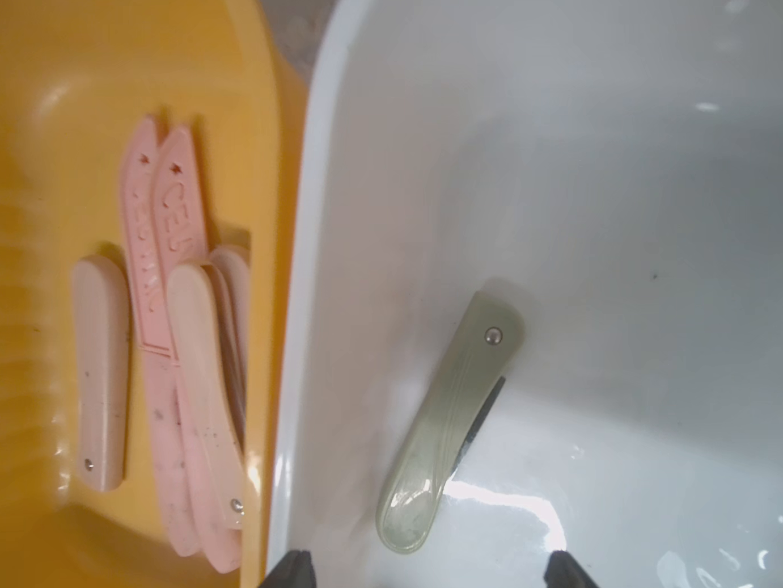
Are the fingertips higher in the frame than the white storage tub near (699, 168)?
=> no
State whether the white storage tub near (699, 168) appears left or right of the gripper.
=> right
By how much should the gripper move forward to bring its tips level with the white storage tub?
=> roughly 7 centimetres
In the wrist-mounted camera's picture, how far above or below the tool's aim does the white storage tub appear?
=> up 8 centimetres
